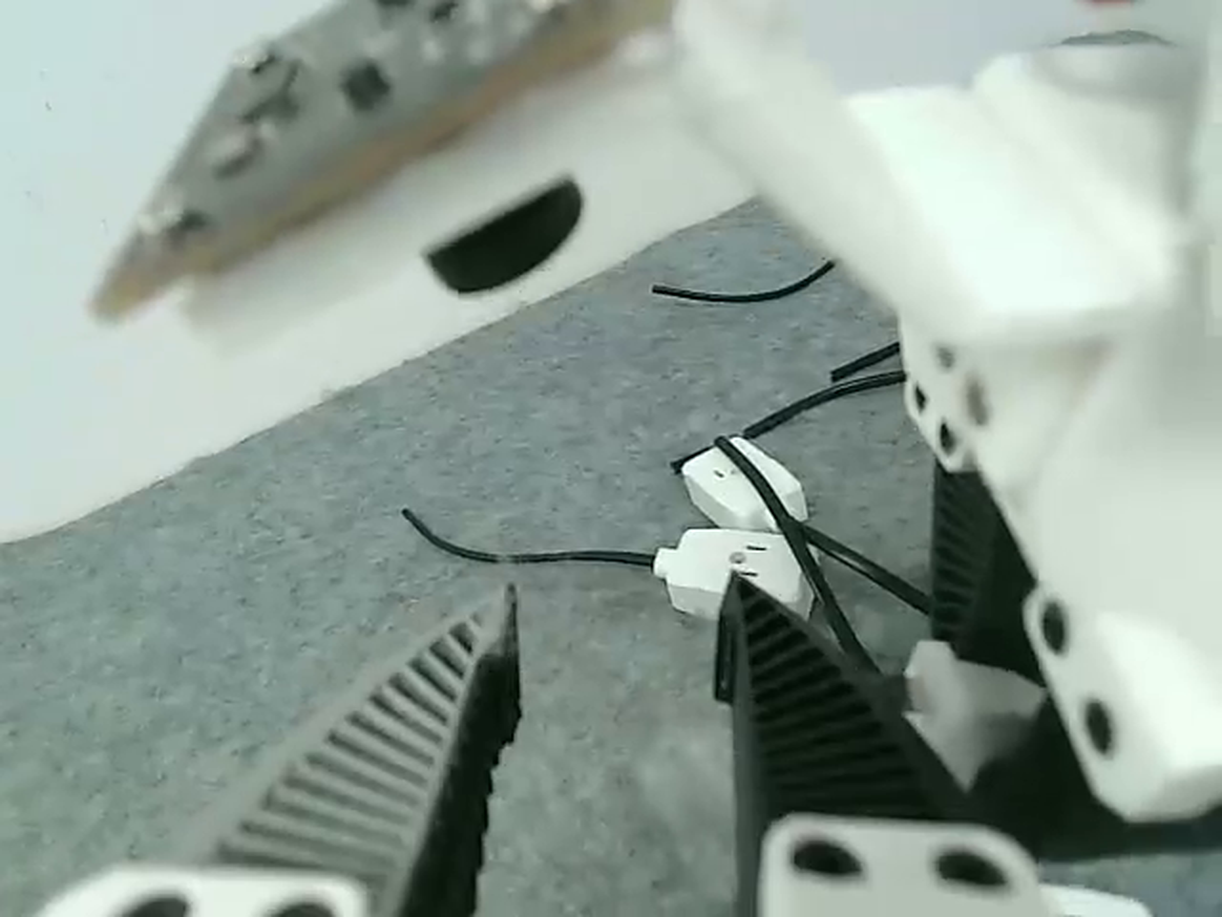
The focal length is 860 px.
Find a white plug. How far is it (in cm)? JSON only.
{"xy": [697, 568], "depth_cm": 30.7}
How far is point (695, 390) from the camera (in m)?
0.422
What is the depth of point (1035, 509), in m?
0.079
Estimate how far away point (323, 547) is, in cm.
38.7
